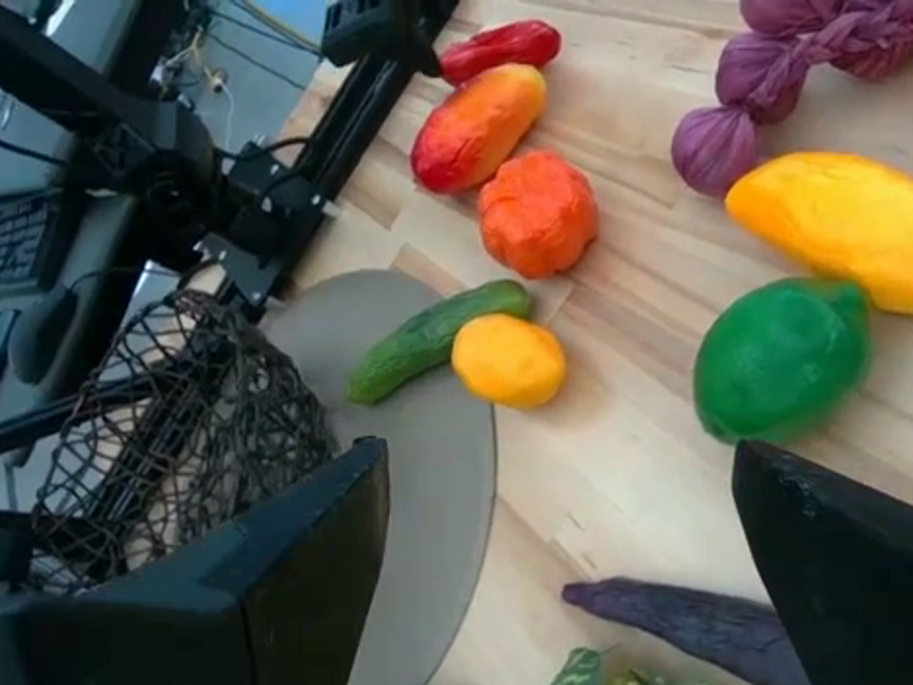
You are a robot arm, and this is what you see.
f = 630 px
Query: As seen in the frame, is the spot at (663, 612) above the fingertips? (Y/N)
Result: N
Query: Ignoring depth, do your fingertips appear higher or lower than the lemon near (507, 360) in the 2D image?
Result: lower
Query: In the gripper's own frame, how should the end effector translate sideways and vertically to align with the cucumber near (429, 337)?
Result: 6.6 cm left and 8.4 cm down
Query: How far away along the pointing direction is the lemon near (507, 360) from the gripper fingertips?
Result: 24.2 cm
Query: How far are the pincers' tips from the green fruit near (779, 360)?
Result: 18.4 cm
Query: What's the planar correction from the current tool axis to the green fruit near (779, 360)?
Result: 10.1 cm right and 3.8 cm down
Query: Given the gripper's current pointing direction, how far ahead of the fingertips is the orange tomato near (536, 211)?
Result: 28.7 cm
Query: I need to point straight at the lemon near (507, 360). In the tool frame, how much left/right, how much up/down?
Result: 1.2 cm left and 7.4 cm down
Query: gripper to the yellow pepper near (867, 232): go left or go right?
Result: right
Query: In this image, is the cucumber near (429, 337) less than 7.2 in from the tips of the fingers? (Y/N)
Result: N
